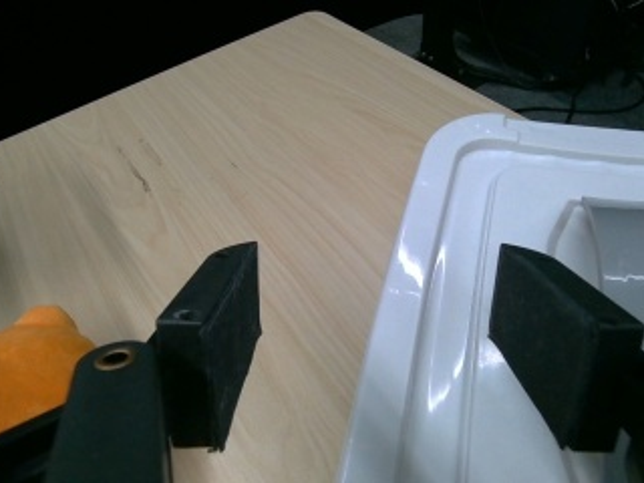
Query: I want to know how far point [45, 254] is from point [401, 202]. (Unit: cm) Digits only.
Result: 31
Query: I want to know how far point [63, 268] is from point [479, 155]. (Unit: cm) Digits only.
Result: 34
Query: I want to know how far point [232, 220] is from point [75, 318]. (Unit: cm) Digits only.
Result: 14
